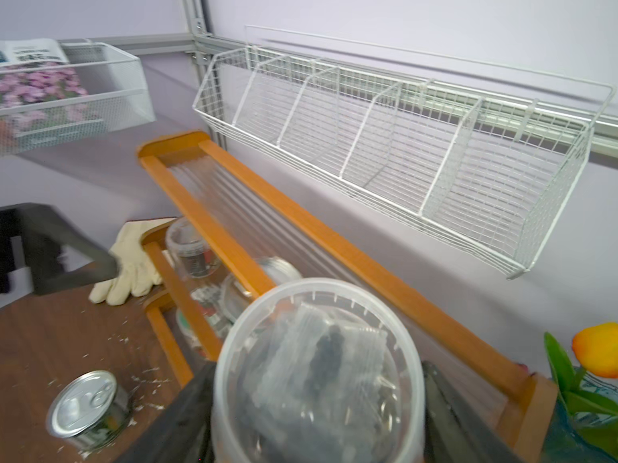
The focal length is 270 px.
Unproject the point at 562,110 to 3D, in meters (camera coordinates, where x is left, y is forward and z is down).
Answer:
(-0.271, 0.277, -0.120)

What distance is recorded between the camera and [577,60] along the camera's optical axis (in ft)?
0.871

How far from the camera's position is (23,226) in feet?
0.658

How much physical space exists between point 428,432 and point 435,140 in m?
0.403

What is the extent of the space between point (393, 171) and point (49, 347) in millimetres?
673

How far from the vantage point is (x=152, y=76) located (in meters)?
0.626

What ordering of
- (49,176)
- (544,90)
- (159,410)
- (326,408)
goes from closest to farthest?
1. (326,408)
2. (544,90)
3. (159,410)
4. (49,176)

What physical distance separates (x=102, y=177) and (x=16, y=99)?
23.3cm

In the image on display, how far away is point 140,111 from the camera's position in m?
0.497

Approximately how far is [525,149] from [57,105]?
2.155ft

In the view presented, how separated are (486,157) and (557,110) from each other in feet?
0.302

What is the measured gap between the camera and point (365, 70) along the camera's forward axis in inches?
15.72

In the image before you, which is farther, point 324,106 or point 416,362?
point 324,106

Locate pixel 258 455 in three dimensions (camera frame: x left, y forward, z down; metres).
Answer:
(0.013, 0.074, 0.056)

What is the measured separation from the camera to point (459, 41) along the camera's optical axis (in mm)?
328

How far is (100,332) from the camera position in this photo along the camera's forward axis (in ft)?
1.680

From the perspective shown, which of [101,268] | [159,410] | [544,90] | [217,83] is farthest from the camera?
[217,83]

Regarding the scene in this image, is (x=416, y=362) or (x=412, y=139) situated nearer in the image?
(x=416, y=362)

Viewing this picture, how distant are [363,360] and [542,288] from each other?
46.2 centimetres

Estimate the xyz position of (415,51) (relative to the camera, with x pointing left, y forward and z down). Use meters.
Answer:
(-0.139, 0.342, -0.218)

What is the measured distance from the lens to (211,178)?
1.175 feet

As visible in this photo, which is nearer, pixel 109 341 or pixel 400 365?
pixel 400 365

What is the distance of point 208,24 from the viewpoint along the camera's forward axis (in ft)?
2.133
